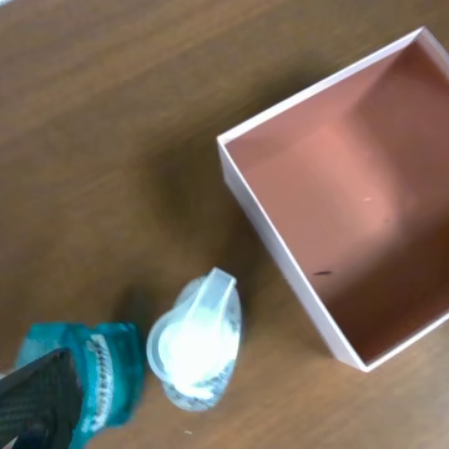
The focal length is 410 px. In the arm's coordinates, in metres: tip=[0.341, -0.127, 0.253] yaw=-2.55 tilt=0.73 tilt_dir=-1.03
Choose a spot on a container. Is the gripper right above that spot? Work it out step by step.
Container: pixel (404, 205)
Going straight down, the gripper lands at: (263, 346)
Offset right in the picture ≈ 0.132 m
Offset up in the picture ≈ 0.130 m
Picture right, in the arm's axes = (cos(yaw), sin(yaw)) = (cos(-2.55), sin(-2.55)) = (-0.830, -0.558)
Picture up, in the arm's axes = (-sin(yaw), cos(yaw)) = (0.558, -0.830)
Move = offset right × picture right + offset up × picture up = 0.132 × (-0.830, -0.558) + 0.130 × (0.558, -0.830) = (-0.037, -0.182) m
Goal = tip + move = (0.341, -0.127) + (-0.037, -0.182) = (0.304, -0.309) m
Distance to move = √((-0.037)² + (-0.182)²) = 0.186 m
Lined up (within 0.02 m)? 0.186 ≥ 0.02, so no
